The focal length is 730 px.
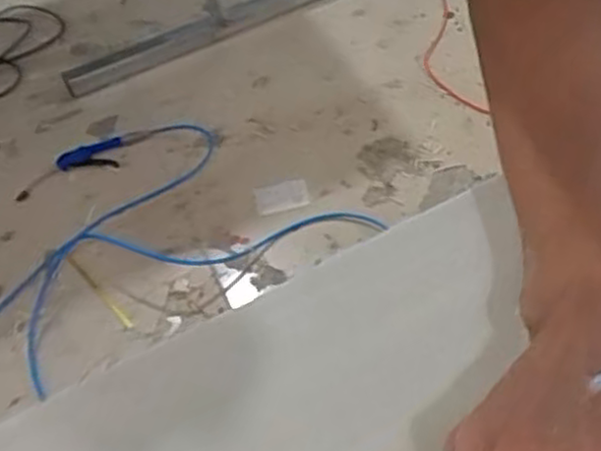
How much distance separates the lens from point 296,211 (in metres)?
1.50

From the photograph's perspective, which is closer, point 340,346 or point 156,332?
point 340,346

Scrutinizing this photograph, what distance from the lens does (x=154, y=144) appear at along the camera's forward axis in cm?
167.0

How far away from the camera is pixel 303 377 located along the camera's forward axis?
306mm

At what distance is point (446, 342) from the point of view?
11.96 inches

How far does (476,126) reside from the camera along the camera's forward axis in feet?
4.80

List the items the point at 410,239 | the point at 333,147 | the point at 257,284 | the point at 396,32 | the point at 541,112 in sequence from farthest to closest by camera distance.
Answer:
1. the point at 396,32
2. the point at 333,147
3. the point at 257,284
4. the point at 410,239
5. the point at 541,112

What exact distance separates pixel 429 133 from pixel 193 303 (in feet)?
1.94

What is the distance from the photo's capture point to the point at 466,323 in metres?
0.31

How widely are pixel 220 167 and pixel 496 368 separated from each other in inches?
53.82

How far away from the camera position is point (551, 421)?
0.667 ft

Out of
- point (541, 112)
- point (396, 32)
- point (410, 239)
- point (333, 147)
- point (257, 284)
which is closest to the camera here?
point (541, 112)

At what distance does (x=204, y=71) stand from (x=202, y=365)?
5.090 ft

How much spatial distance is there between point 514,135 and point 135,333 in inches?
47.41

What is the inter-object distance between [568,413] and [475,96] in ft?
4.65

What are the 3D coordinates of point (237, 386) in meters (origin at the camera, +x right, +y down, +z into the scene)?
(-0.024, 0.065, 0.312)

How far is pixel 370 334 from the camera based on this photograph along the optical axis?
0.32m

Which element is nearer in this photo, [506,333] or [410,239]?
[506,333]

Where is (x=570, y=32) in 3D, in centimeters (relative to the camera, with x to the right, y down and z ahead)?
(11.7, -8.4, 29.7)

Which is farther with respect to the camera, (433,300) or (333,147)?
(333,147)

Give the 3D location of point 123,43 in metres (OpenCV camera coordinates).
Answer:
(-0.449, -0.475, 1.960)

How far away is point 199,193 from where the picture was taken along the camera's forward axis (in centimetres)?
158.8

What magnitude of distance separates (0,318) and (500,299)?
132.7 centimetres
